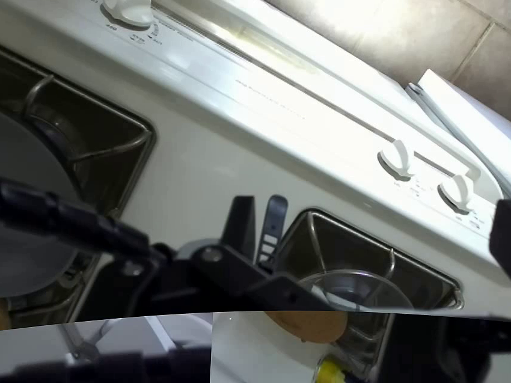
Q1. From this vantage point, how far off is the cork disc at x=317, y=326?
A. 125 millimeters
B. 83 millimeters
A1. B

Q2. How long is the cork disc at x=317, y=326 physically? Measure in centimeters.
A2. 1.2 centimeters.

